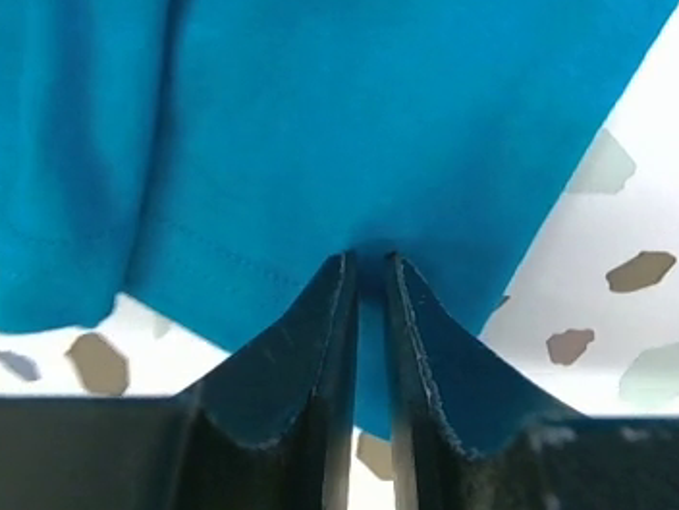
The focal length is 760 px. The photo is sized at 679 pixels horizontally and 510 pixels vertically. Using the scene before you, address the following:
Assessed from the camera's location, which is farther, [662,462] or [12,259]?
[12,259]

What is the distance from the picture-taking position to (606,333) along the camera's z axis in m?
0.161

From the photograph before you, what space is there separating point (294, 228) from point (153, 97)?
3.7 centimetres

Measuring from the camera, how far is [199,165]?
14.9cm

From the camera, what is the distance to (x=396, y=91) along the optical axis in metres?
0.135

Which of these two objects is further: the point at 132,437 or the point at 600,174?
the point at 600,174

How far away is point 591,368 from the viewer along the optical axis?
16.6 centimetres

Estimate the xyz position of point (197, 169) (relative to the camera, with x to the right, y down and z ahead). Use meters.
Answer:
(-0.028, -0.017, 0.150)

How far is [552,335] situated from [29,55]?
0.384ft

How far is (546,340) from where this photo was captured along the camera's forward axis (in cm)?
16.4

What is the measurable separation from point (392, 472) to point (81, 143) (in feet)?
0.313

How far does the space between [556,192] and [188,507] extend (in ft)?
0.360

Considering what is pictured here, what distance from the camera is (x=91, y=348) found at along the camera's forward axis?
182 millimetres

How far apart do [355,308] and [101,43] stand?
0.068m

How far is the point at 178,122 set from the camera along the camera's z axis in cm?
14.4

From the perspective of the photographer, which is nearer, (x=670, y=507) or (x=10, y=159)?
(x=670, y=507)

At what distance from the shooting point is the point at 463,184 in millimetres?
141

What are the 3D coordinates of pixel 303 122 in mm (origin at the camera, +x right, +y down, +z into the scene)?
(-7, -25, 141)

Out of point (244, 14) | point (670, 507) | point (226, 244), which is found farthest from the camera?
point (226, 244)

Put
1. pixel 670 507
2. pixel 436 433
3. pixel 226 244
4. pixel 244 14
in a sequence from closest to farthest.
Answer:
1. pixel 670 507
2. pixel 436 433
3. pixel 244 14
4. pixel 226 244

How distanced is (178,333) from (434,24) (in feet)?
0.300

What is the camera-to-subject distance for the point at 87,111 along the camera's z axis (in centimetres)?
13.6

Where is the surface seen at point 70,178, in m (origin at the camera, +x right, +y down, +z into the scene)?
(-0.049, -0.014, 0.140)
